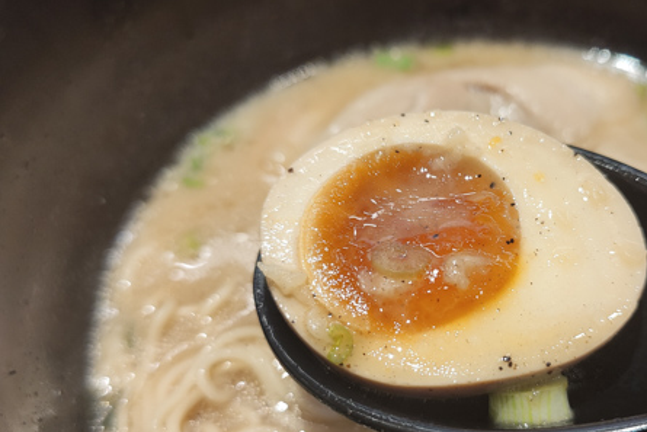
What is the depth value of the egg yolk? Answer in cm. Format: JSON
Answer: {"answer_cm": 13.8}
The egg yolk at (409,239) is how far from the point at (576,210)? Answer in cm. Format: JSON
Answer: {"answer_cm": 2.6}
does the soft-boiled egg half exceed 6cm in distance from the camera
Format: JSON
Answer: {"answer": true}
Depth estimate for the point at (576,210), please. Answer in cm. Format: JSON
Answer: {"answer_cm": 14.5}
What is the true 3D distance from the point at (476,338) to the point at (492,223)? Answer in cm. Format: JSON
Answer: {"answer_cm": 1.8}
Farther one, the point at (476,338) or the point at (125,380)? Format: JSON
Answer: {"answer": "point at (125,380)"}
